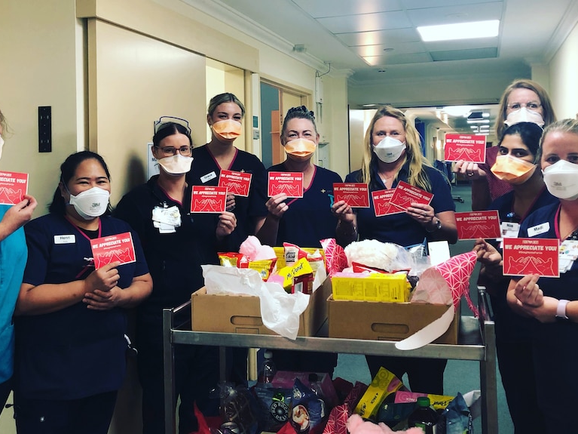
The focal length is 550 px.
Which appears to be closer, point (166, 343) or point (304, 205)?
point (166, 343)

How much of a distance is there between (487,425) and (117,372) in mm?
1233

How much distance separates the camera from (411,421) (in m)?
1.72

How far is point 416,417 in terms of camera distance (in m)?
1.71

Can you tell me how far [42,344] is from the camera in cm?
184

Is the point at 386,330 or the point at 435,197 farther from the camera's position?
the point at 435,197

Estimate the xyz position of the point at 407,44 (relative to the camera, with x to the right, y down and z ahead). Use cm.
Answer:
(115, -167, 541)

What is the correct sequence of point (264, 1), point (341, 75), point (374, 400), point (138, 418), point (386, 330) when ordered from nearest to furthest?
point (386, 330), point (374, 400), point (138, 418), point (264, 1), point (341, 75)

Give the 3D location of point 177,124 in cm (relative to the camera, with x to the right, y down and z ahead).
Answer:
(-47, -39, 233)

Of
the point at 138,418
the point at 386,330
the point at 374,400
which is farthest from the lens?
the point at 138,418

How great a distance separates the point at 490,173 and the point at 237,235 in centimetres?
110

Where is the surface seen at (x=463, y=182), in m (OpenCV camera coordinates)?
(0.81, -0.16, 2.59)

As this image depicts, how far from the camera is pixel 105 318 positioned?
1.94m

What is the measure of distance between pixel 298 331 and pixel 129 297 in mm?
703

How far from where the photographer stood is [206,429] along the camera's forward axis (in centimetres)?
186

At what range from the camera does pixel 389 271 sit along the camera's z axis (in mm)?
1683

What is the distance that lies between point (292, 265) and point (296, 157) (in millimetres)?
757

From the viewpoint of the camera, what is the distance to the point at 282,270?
1.65 m

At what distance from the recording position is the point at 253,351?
3614mm

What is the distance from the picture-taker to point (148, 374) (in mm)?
2336

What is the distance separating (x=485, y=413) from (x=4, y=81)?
7.58ft

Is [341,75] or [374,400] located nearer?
[374,400]

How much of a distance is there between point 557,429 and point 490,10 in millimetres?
3493
